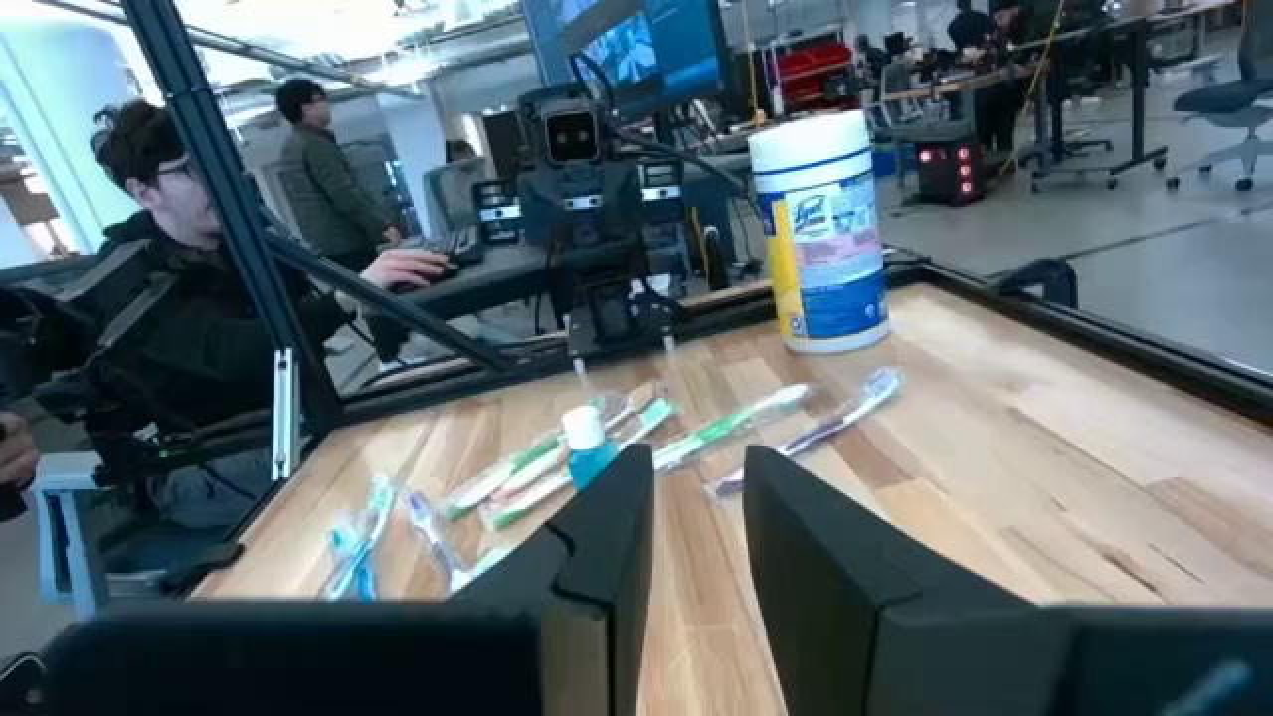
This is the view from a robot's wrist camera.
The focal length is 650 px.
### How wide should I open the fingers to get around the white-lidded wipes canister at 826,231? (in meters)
Roughly 0.100 m.

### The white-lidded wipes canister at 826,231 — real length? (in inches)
Looks like 8.4 in.

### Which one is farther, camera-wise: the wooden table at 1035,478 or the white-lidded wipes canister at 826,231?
I'd go with the white-lidded wipes canister.

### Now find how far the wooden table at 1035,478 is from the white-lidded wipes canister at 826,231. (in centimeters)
My estimate is 28.0 cm.

